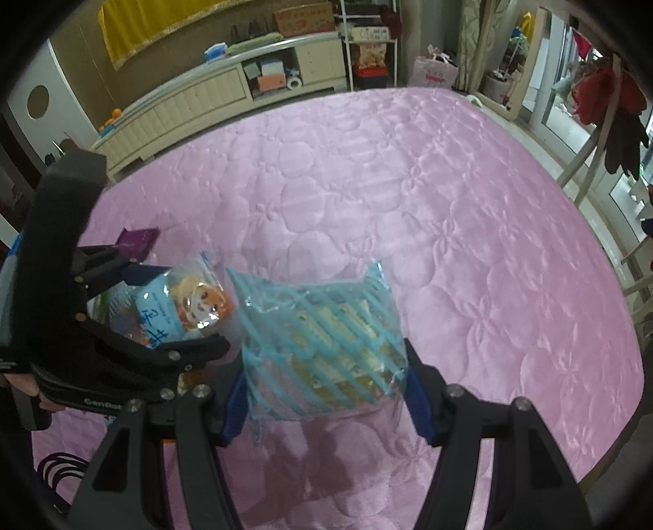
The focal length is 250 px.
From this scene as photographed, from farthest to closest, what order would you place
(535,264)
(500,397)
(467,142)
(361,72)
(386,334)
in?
(361,72)
(467,142)
(535,264)
(500,397)
(386,334)

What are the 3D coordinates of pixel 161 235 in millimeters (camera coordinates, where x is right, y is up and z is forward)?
(-188, 48, 235)

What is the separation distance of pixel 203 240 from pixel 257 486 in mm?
221

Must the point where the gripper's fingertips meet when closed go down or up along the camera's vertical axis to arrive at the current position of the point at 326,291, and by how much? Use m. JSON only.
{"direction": "up", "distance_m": 0.031}

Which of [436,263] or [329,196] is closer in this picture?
[436,263]

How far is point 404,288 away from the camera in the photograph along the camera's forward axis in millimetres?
174

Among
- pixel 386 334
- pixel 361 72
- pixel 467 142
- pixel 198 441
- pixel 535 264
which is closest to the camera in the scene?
pixel 198 441

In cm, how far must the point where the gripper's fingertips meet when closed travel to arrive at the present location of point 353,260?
8.1

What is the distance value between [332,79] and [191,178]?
1.321m

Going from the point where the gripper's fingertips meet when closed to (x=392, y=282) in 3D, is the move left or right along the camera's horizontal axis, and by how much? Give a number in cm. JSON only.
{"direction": "right", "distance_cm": 4.6}

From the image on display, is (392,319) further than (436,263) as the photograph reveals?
No

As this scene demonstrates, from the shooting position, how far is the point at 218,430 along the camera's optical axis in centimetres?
6.0

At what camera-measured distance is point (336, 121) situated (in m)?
0.289

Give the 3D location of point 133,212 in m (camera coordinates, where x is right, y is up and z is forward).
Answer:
(-0.280, 0.094, 0.271)

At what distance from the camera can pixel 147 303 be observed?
12.6 cm

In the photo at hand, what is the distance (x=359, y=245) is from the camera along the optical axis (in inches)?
7.72

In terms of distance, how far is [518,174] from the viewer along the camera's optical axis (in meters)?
0.209

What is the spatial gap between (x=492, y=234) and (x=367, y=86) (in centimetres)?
141.6

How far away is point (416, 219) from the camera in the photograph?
19.9 cm

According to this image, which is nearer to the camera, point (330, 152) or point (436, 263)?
point (436, 263)

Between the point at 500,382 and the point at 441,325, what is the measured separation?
0.210 feet

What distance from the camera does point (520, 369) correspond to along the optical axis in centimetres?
13.2

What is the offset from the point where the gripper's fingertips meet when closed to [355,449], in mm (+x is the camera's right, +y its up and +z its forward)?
(17, -72, 1)

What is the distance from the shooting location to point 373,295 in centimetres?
10.9

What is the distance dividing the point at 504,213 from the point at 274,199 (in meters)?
0.228

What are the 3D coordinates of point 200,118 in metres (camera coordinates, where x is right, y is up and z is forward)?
(-0.712, 0.894, 1.061)

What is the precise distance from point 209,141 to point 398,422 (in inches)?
16.61
